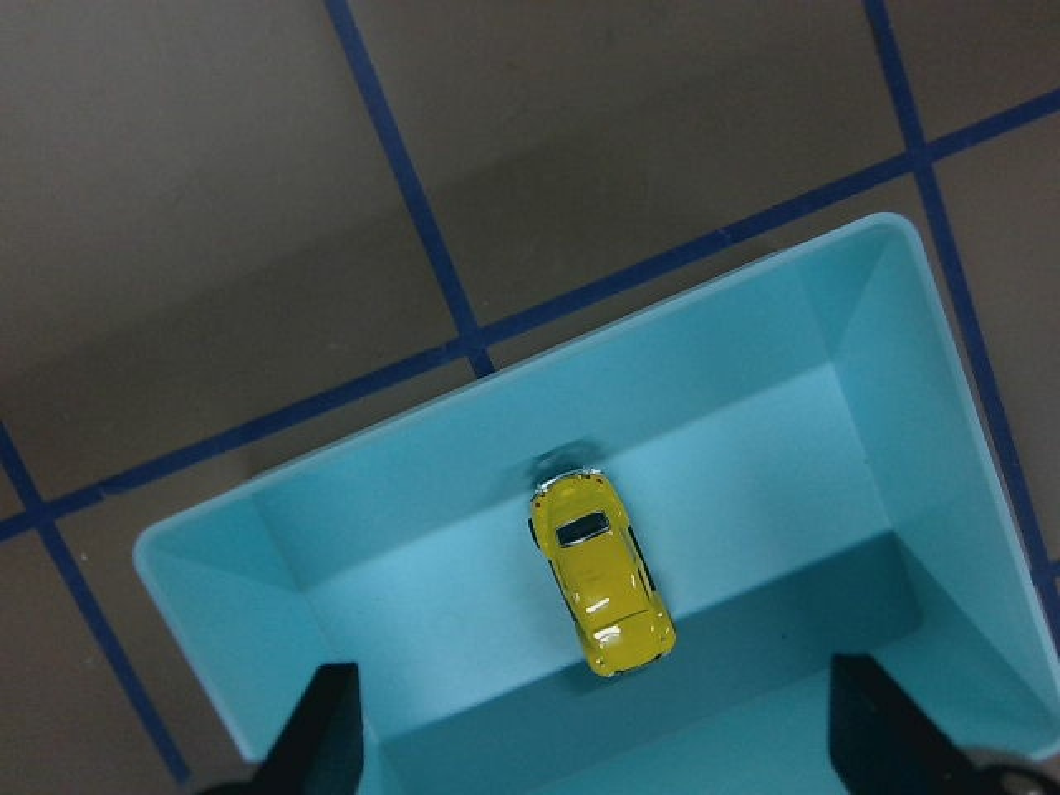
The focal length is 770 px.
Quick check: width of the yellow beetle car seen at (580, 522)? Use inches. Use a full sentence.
The yellow beetle car seen at (580, 522) is roughly 1.6 inches across.
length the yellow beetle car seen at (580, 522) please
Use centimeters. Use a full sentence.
The maximum extent of the yellow beetle car seen at (580, 522) is roughly 10.0 centimeters.
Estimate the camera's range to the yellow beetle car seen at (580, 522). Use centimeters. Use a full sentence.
The yellow beetle car seen at (580, 522) is at a depth of 35.9 centimeters.
